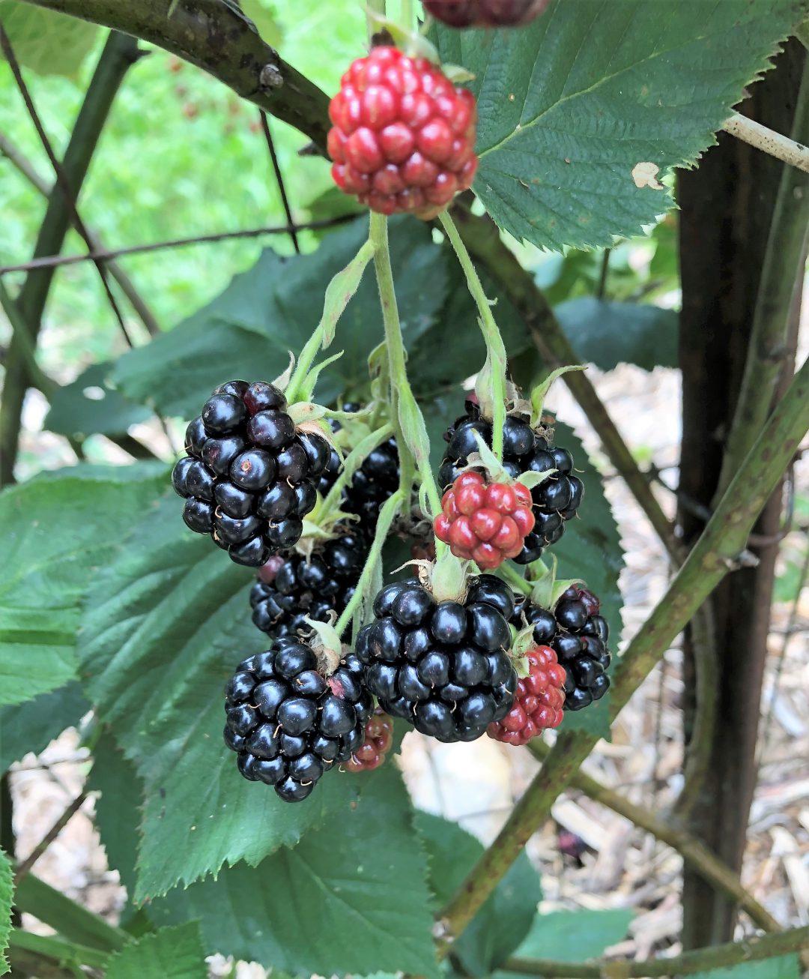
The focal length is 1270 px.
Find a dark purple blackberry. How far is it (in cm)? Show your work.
Location: (249, 471)
Edges: (245, 381), (252, 565)
Size in pixels = sqrt((252 - 245)^2 + (565 - 381)^2) = 184 px
Actual size: about 2.6 cm
Depth = focal length * actual size / size in pixels = 1270 * 2.6 / 184 = 17.9 cm
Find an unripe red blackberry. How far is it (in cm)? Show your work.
Location: (402, 133)
Edges: (371, 51), (431, 215)
Size in pixels = sqrt((431 - 371)^2 + (215 - 51)^2) = 175 px
Actual size: about 2.0 cm
Depth = focal length * actual size / size in pixels = 1270 * 2.0 / 175 = 14.5 cm
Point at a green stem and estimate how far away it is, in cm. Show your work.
Location: (399, 378)
Edges: (373, 214), (437, 551)
Size in pixels = sqrt((437 - 373)^2 + (551 - 214)^2) = 343 px
Actual size: about 5.1 cm
Depth = focal length * actual size / size in pixels = 1270 * 5.1 / 343 = 18.9 cm
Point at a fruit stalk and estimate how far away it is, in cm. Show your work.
Location: (488, 332)
Edges: (448, 213), (501, 461)
Size in pixels = sqrt((501 - 448)^2 + (461 - 213)^2) = 254 px
Actual size: about 3.6 cm
Depth = focal length * actual size / size in pixels = 1270 * 3.6 / 254 = 18.0 cm
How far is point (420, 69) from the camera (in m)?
0.147
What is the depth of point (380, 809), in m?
0.265
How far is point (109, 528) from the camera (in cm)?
27.6
